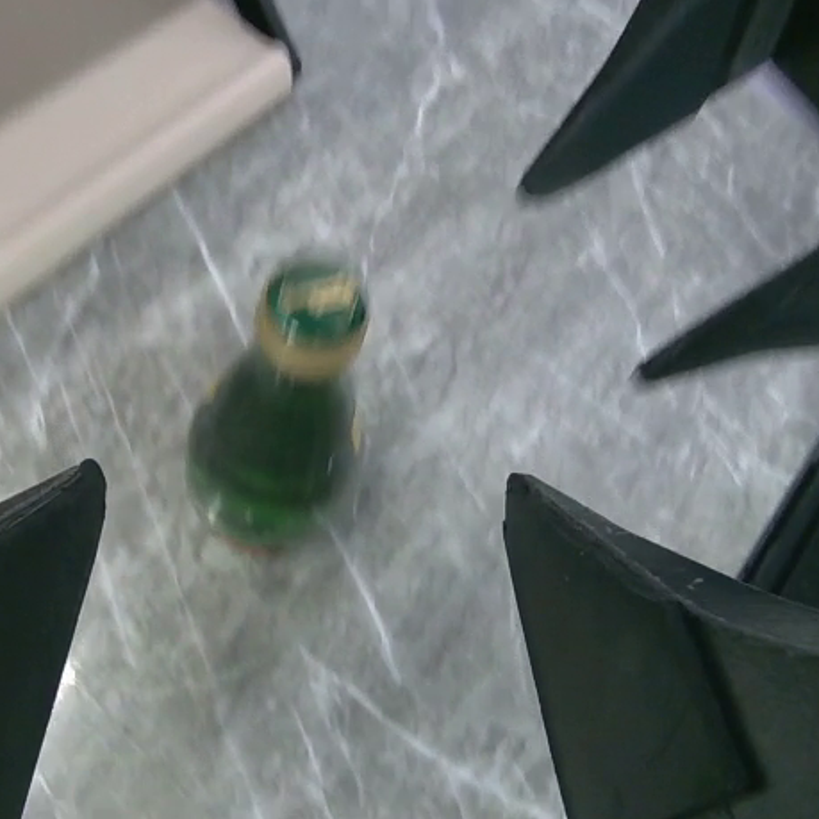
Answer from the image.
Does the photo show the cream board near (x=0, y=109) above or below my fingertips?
above
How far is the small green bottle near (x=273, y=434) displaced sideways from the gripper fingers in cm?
1 left
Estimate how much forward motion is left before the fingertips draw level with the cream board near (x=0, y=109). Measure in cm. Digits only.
27
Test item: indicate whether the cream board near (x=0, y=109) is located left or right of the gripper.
left
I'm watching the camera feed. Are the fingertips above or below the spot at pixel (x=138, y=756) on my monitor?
above
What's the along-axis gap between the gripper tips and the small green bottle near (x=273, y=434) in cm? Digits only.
5
